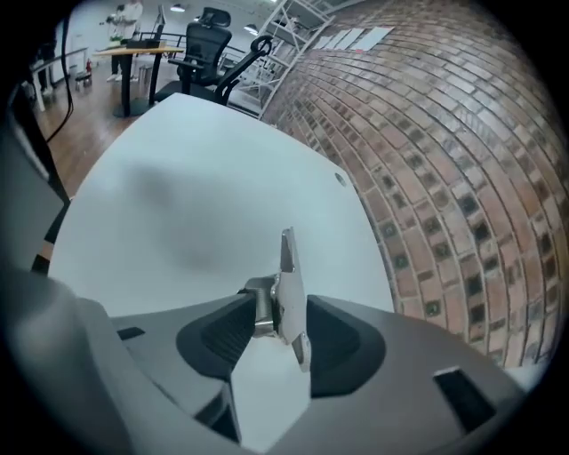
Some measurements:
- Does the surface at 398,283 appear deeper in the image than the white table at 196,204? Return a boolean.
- True
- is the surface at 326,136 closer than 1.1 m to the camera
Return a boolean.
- True
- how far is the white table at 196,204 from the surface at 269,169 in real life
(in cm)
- Best guess: 14 cm.
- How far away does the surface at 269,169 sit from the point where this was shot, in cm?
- About 23 cm.
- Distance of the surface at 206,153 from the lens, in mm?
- 172 mm or so.
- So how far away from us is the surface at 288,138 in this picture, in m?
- The surface at 288,138 sits about 0.34 m away.
